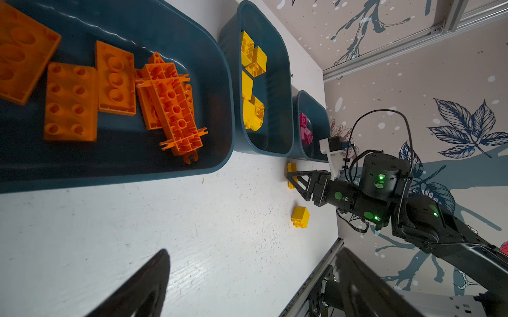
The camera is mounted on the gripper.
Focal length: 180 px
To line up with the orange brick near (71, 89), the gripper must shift left.
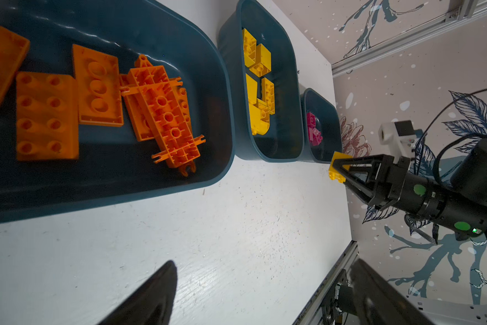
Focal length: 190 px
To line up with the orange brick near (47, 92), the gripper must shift left.
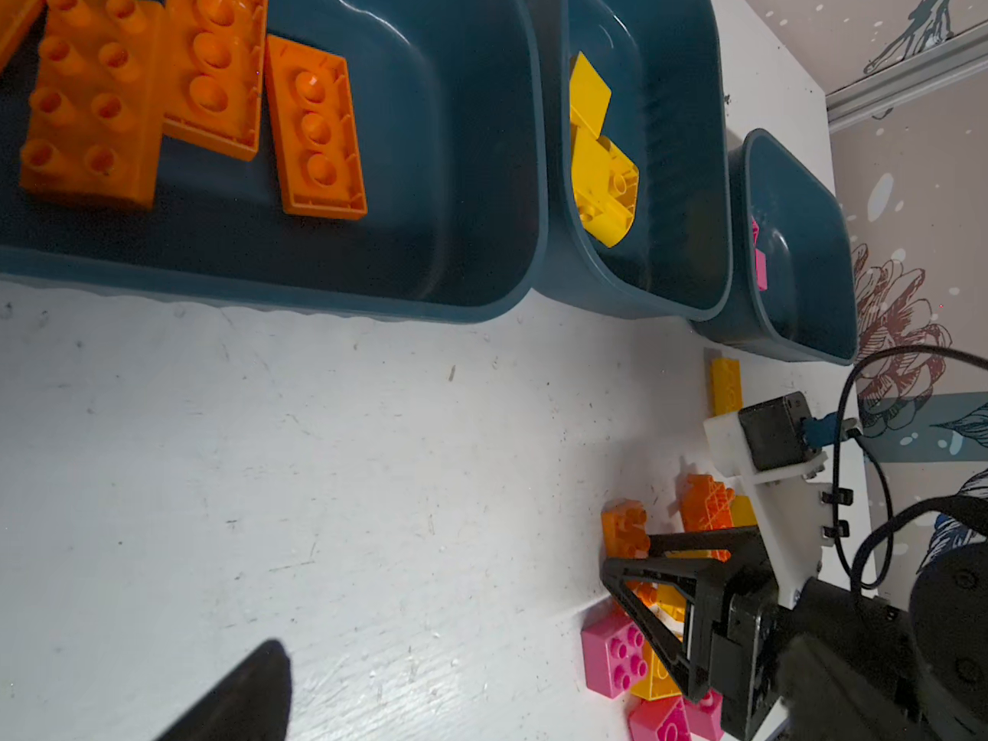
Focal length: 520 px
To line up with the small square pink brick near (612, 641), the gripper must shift right.
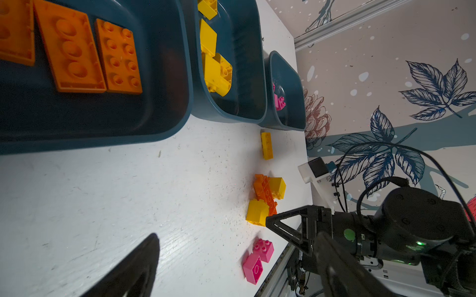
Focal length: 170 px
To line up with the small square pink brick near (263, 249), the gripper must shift right.
